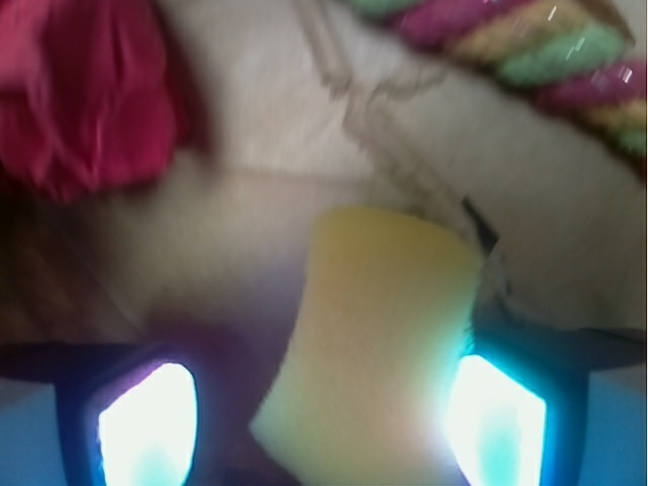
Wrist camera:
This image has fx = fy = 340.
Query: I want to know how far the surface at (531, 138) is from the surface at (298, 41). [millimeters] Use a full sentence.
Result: The direct distance between the surface at (531, 138) and the surface at (298, 41) works out to 61 millimeters.
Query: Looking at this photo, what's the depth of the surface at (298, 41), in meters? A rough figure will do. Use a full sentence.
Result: The distance between the lens and the surface at (298, 41) is 0.08 meters.
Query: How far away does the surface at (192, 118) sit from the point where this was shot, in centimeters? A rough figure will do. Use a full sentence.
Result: From where the picture was taken, the surface at (192, 118) is about 9 centimeters away.
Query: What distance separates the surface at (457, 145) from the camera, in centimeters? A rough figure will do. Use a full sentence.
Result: The estimated depth of the surface at (457, 145) from the camera is 8 centimeters.
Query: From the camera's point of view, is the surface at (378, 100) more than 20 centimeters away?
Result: No.
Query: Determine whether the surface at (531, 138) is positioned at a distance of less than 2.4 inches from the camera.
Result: No.
